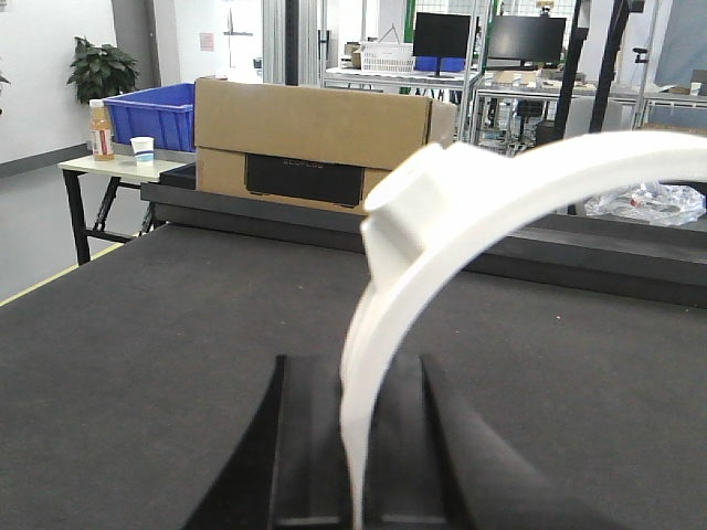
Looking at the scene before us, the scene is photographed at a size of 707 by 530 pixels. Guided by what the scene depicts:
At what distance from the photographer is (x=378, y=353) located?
88 millimetres

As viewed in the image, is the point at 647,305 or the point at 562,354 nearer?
the point at 562,354

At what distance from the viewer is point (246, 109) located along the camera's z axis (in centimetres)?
102.3

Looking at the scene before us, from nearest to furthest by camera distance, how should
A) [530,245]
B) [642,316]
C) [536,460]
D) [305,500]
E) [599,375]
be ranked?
[305,500]
[536,460]
[599,375]
[642,316]
[530,245]

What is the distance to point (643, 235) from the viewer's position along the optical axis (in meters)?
1.020

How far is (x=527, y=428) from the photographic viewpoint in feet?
1.944

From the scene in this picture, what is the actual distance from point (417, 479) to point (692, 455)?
24.04 inches

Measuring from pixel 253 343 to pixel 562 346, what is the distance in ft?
1.360

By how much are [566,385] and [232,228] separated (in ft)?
2.250

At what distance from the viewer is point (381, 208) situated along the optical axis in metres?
0.091

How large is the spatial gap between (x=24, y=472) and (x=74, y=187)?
1.431 m

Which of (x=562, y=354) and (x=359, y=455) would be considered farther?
(x=562, y=354)

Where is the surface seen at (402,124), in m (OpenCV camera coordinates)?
(0.087, -0.211, 0.938)

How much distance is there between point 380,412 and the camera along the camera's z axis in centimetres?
9.5

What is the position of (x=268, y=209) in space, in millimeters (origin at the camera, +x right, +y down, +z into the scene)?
(-156, -73, 1041)

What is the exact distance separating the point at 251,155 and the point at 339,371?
0.985 m

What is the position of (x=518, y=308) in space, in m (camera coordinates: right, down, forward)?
(0.254, 0.093, 0.836)

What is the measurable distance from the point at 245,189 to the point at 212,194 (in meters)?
0.065

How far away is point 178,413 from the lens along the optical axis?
602 mm

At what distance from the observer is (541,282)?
0.917 meters

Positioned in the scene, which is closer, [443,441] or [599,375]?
[443,441]

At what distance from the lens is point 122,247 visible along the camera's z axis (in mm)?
1018

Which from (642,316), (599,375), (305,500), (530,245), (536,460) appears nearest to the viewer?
(305,500)
